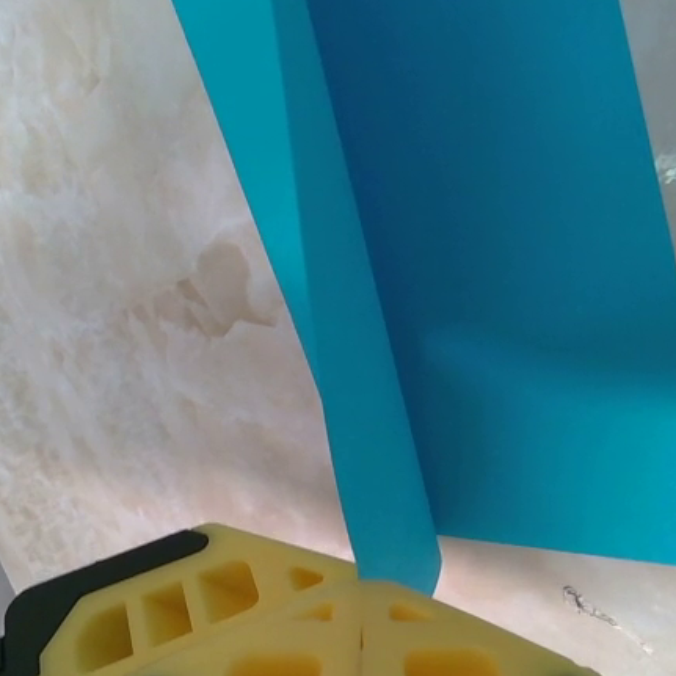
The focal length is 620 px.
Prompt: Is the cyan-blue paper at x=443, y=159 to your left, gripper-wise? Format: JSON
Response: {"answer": false}

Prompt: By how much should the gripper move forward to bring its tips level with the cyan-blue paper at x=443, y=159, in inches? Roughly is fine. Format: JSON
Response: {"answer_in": 2}

